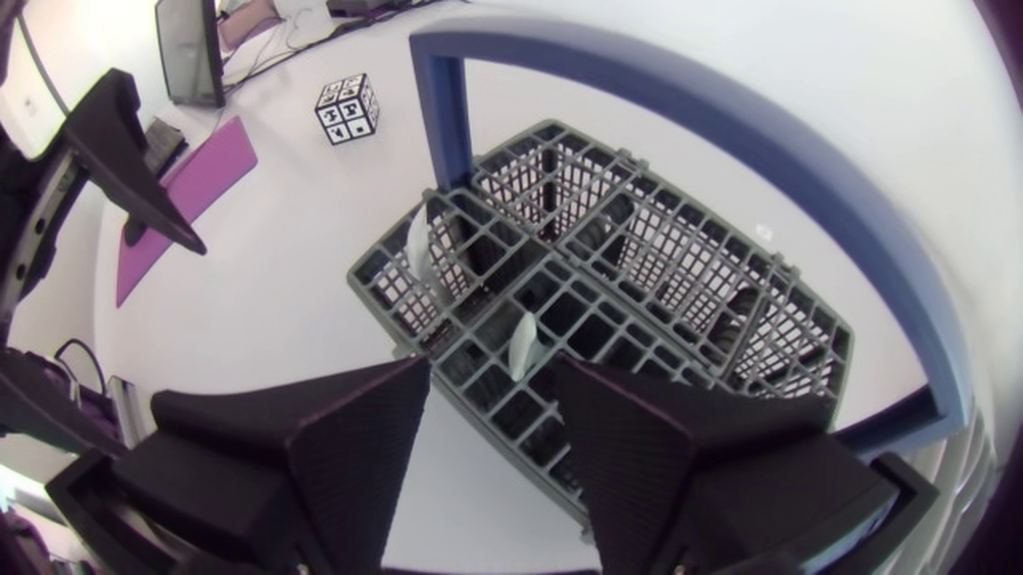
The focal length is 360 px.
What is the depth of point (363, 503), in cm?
6.7
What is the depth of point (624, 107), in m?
0.388
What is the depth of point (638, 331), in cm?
13.4
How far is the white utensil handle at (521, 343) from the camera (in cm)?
13.2
